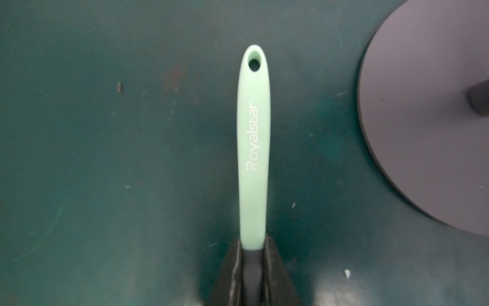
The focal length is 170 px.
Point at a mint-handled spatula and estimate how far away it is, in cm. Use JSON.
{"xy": [253, 83], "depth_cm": 8.0}
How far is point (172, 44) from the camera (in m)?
0.113
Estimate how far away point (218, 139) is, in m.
0.104
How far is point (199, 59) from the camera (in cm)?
11.1
